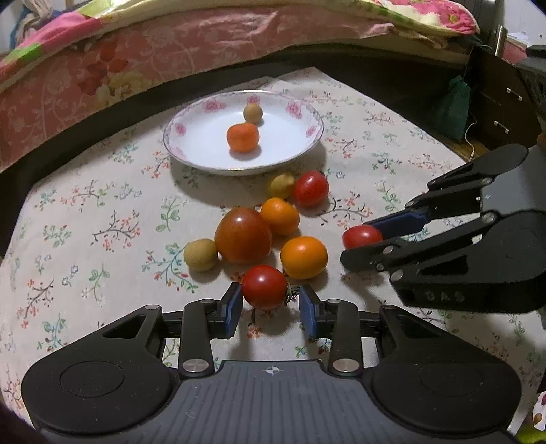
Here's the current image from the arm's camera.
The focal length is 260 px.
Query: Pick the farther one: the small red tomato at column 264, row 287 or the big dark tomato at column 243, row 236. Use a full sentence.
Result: Of the small red tomato at column 264, row 287 and the big dark tomato at column 243, row 236, the more distant from the viewpoint is the big dark tomato.
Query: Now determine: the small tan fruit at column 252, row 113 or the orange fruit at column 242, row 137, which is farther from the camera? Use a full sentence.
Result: Looking at the small tan fruit at column 252, row 113 and the orange fruit at column 242, row 137, the one further back is the small tan fruit.
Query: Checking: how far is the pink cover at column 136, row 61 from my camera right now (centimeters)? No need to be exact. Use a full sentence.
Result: The pink cover at column 136, row 61 lies at roughly 26 centimeters from the camera.
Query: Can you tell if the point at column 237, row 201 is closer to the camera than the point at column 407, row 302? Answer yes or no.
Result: no
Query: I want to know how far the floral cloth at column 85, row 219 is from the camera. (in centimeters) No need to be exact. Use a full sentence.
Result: The camera sees the floral cloth at column 85, row 219 at a depth of 22 centimeters.
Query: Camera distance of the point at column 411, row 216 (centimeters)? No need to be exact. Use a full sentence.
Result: The image puts the point at column 411, row 216 at a depth of 15 centimeters.
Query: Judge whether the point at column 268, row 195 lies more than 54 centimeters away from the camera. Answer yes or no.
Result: no
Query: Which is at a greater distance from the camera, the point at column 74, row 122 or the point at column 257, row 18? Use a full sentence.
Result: Between the point at column 257, row 18 and the point at column 74, row 122, the one that lies farther from the camera is the point at column 257, row 18.
